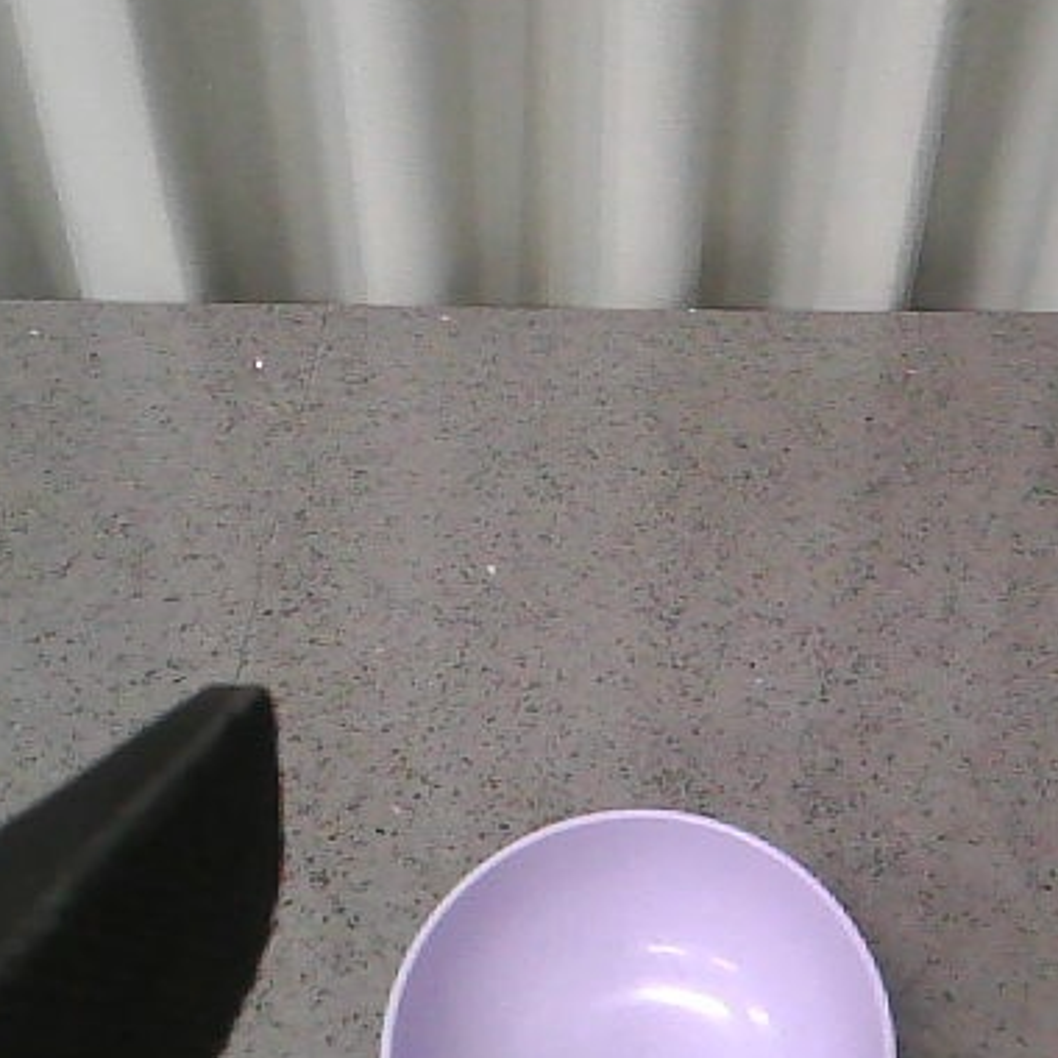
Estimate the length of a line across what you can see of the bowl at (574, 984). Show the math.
True size ~ 13.0 cm
Edge pixels: (396, 984), (881, 984)
Size in the image = 881 - 396 = 485 px
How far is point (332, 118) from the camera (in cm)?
67.0
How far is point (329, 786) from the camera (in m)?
0.488
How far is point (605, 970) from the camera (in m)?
0.415
